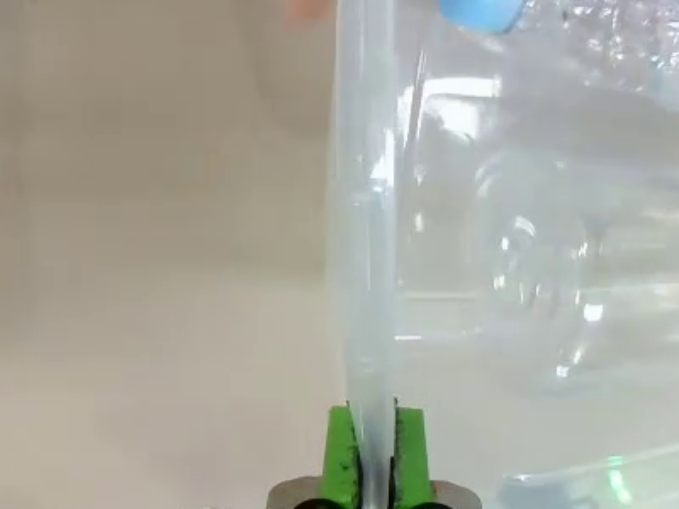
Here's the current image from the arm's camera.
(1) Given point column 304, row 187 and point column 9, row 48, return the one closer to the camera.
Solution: point column 9, row 48
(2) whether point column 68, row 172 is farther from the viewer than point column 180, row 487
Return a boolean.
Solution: false
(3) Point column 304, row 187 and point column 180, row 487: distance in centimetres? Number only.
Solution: 22.4
